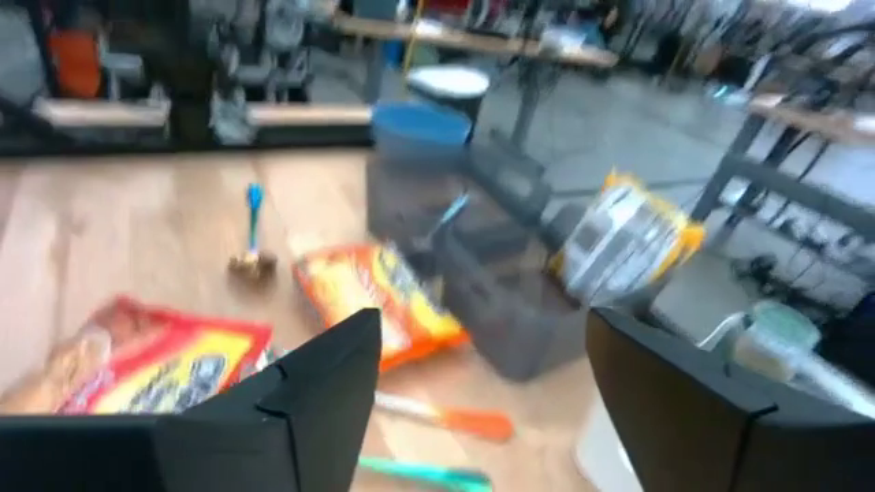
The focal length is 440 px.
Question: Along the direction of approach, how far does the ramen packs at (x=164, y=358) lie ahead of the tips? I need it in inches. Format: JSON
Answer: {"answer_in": 5.4}

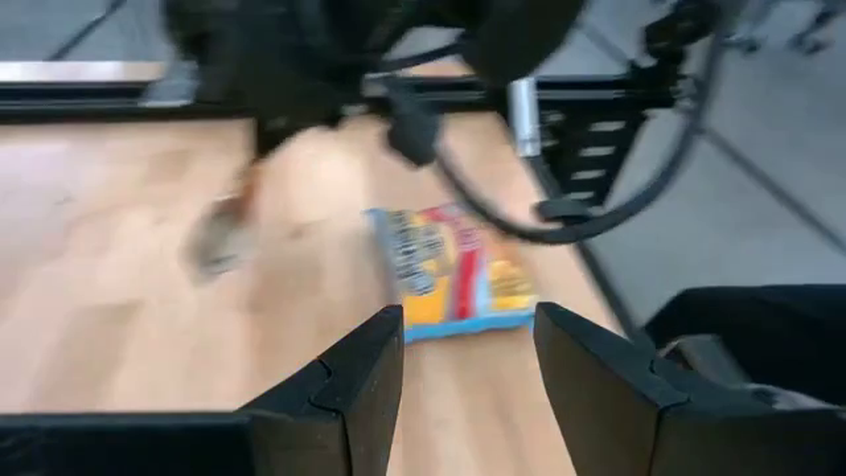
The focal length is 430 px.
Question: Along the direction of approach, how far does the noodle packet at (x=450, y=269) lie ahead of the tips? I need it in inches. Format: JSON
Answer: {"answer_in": 7.7}

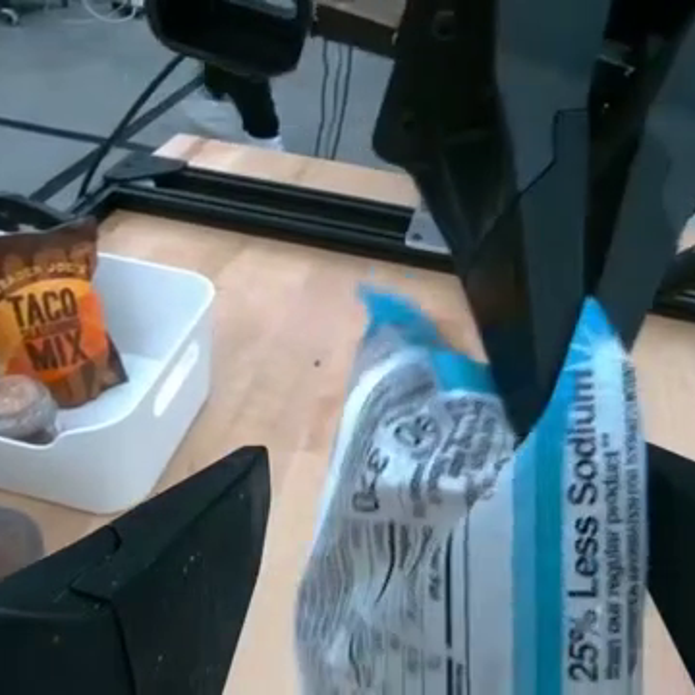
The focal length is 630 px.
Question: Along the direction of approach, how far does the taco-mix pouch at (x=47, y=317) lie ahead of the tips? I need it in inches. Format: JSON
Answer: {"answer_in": 9.6}

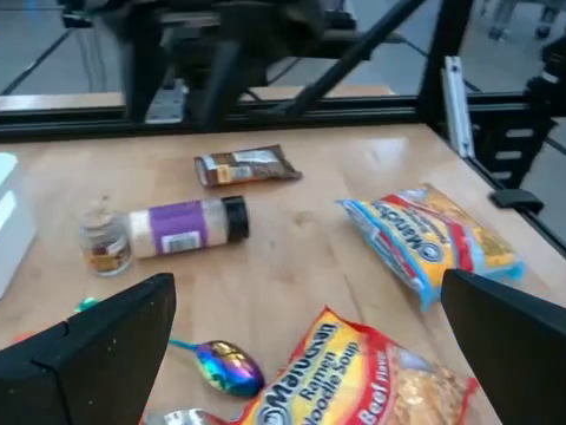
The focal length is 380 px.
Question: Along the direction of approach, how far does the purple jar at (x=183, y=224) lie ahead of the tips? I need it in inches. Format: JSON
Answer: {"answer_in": 9.2}

